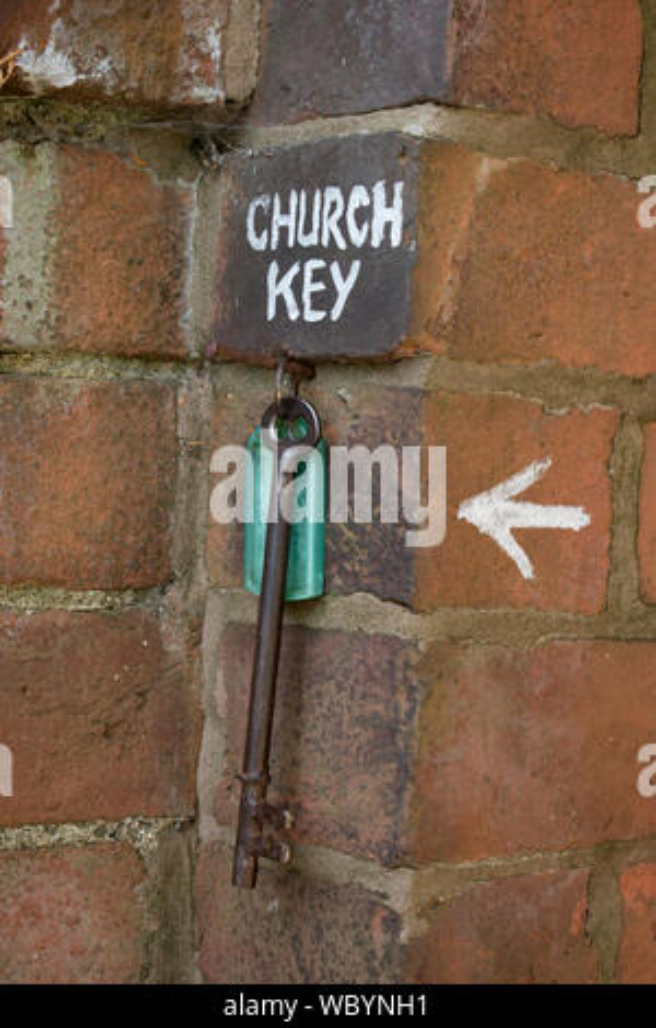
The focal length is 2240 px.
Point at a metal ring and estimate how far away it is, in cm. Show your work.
Location: (291, 414)
Endpoints: (263, 425), (320, 421)
Apparent span = √((320 − 263)² + (425 − 421)²) = 57 px
Actual span ≈ 1.8 cm
Distance from the camera = focal length × actual span / apparent span = 2240 × 1.8 / 57 = 70.7 cm
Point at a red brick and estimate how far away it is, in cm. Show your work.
Location: (331, 736)
Endpoints: (291, 628), (385, 862)
Apparent span = √((385 − 291)² + (862 − 628)²) = 252 px
Actual span ≈ 7.7 cm
Distance from the camera = focal length × actual span / apparent span = 2240 × 7.7 / 252 = 68.4 cm
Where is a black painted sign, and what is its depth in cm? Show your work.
Location: (318, 250)
Endpoints: (265, 359), (372, 136)
Apparent span = √((372 − 265)² + (359 − 136)²) = 247 px
Actual span ≈ 7.6 cm
Distance from the camera = focal length × actual span / apparent span = 2240 × 7.6 / 247 = 68.9 cm
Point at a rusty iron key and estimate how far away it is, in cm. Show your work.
Location: (267, 650)
Endpoints: (250, 886), (289, 396)
Apparent span = √((289 − 250)² + (886 − 396)²) = 492 px
Actual span ≈ 15.0 cm
Distance from the camera = focal length × actual span / apparent span = 2240 × 15.0 / 492 = 68.3 cm
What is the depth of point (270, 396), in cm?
71.1
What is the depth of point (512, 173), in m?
0.679
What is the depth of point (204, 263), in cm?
73.1
